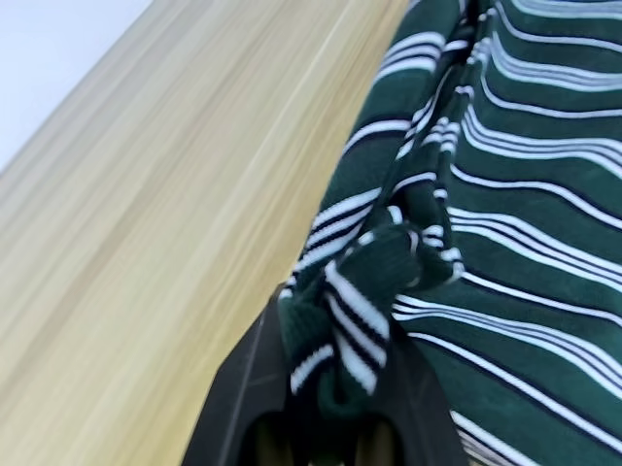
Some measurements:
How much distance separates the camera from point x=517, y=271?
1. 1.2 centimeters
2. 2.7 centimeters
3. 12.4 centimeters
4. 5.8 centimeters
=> 3.
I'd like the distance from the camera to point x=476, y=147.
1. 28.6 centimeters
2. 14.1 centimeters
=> 2.
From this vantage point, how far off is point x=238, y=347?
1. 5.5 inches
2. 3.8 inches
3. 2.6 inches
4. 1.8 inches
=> 3.
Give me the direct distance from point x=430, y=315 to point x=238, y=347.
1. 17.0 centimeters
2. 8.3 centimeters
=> 2.
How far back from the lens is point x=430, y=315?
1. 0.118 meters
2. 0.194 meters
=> 1.
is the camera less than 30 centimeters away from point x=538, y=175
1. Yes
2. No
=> 1.
